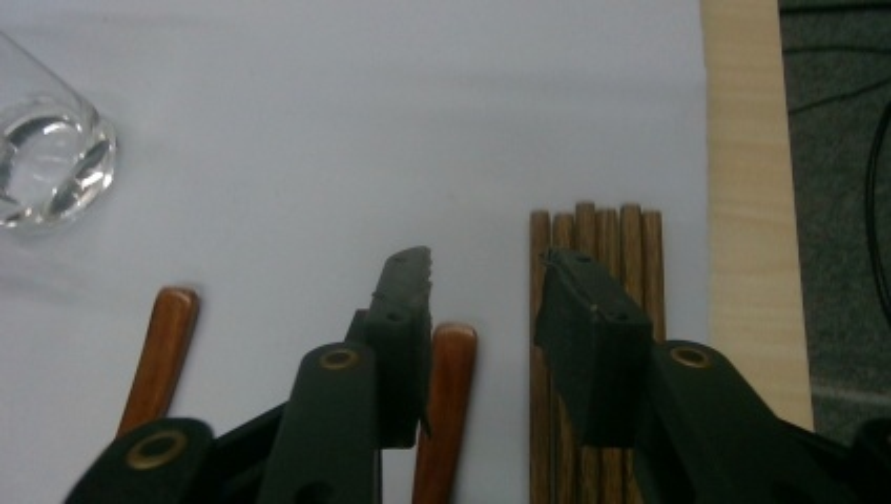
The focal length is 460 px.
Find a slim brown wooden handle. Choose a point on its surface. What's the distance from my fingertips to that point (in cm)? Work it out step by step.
Where the fingertips would meet: pixel (481, 279), depth ~ 11.2 cm
Slim brown wooden handle: pixel (175, 311), depth ~ 16.8 cm
Forward = object depth - fingertip depth = 16.8 - 11.2 = 5.6 cm
Right of the fingertips ~ -10.9 cm
Down from the fingertips ~ 1.5 cm
Distance = sqrt(forward**2 + right**2 + down**2) = sqrt(5.6**2 + (-10.9)**2 + 1.5**2) = 12.3 cm
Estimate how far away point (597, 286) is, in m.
0.083
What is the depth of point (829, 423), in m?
0.734
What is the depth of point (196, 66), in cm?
21.5
